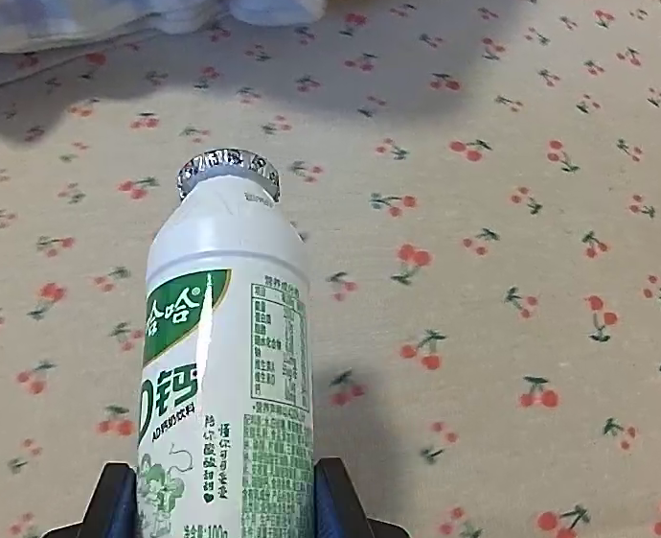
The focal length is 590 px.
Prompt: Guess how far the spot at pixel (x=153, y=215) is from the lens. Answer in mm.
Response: 248 mm.

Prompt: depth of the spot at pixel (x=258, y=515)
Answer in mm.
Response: 95 mm.

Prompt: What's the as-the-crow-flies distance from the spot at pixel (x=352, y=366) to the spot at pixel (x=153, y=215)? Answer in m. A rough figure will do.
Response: 0.11 m.

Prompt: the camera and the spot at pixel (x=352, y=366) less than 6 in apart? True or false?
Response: False.

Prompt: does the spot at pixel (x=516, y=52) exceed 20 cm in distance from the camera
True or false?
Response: True.

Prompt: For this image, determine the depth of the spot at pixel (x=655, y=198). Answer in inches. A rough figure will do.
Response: 9 in.

